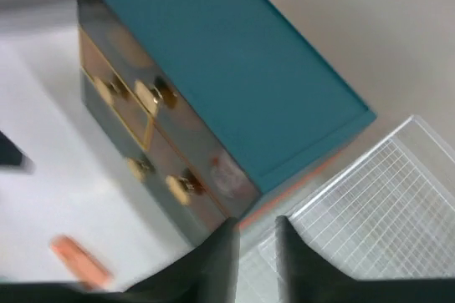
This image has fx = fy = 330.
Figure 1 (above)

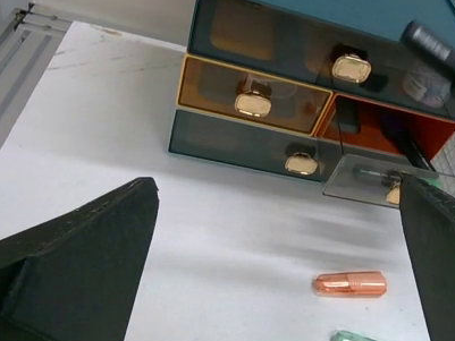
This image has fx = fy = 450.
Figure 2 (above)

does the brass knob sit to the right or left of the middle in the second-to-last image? left
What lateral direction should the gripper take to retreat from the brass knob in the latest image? left
